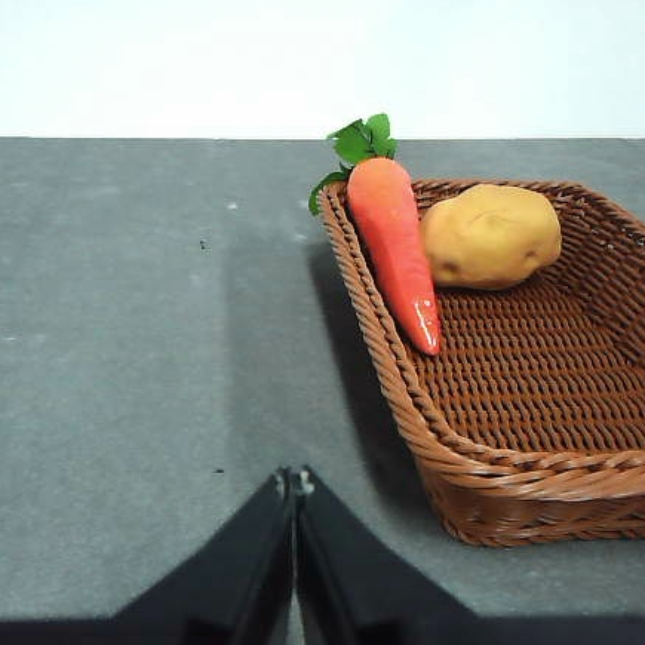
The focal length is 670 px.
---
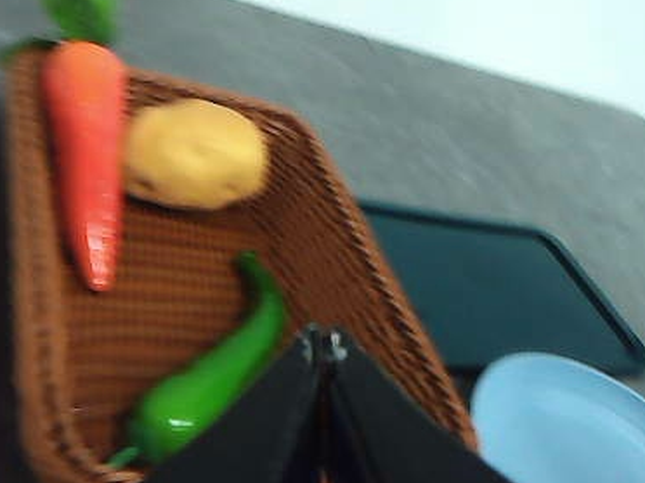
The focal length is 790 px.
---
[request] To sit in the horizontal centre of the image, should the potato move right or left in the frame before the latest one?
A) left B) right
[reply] A
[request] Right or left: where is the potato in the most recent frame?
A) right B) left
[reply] B
